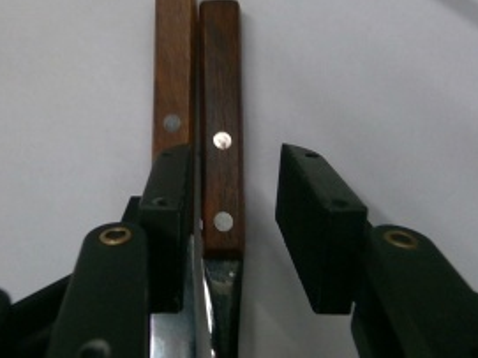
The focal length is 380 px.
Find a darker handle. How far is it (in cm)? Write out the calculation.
Pixel: (221, 120)
Edges: (204, 130), (241, 129)
Size in pixels = sqrt((241 - 204)^2 + (130 - 129)^2) = 37 px
Physical size ≈ 1.2 cm
Distance = focal length * physical size / size in pixels = 380 * 1.2 / 37 = 12.3 cm
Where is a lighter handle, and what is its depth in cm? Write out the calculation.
Pixel: (175, 67)
Edges: (153, 70), (194, 72)
Size in pixels = sqrt((194 - 153)^2 + (72 - 70)^2) = 41 px
Physical size ≈ 1.5 cm
Distance = focal length * physical size / size in pixels = 380 * 1.5 / 41 = 13.9 cm
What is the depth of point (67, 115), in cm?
14.8
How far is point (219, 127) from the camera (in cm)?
12.6
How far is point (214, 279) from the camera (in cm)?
10.6
